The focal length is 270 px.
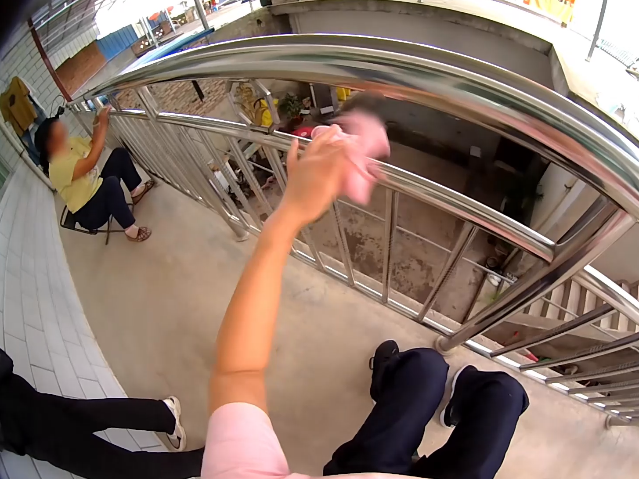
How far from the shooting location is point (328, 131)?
14.61 inches

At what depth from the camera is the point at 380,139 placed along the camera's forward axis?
1.194 ft

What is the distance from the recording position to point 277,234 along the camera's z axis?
1.063ft

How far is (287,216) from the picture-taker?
0.324 meters

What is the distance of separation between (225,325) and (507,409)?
52.4cm

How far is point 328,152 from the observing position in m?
0.335

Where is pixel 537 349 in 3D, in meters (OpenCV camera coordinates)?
(2.814, 1.387, 2.453)

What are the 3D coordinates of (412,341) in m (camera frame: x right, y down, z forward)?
(0.339, 0.375, 0.904)

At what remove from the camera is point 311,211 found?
0.319 meters

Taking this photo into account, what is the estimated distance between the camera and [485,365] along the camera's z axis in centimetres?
79.5

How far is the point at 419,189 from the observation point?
332 millimetres

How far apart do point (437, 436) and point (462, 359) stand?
308mm

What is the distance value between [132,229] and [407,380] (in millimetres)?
1763

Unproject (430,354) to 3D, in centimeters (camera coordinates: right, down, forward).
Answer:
(21.4, 22.3, 46.3)

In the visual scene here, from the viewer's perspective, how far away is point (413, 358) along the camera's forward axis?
0.457 metres
